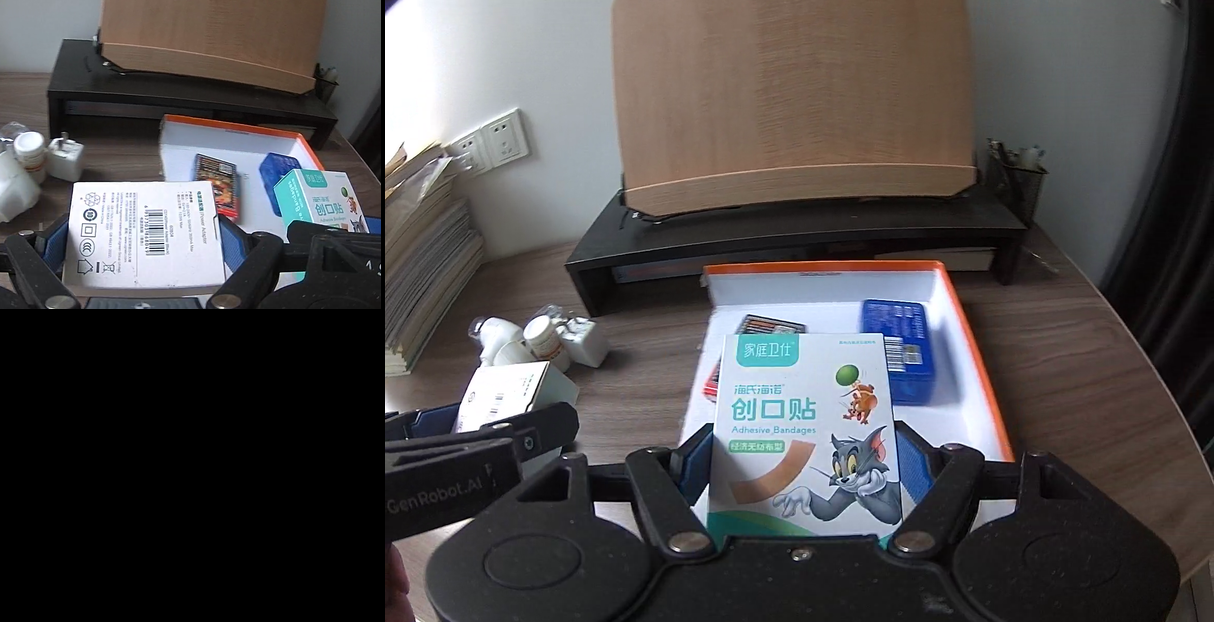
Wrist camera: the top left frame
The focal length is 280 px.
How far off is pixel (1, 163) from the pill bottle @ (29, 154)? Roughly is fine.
Looks like 34 mm.
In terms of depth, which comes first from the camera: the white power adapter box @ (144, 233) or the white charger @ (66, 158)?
The white power adapter box is nearer the lens.
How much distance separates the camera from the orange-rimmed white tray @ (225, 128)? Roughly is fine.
It's 401 mm away.
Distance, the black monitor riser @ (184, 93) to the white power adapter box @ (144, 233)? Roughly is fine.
About 275 mm.
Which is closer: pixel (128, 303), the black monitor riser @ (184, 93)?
Should be pixel (128, 303).
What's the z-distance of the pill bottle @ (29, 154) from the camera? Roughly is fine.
About 249 mm from the camera.
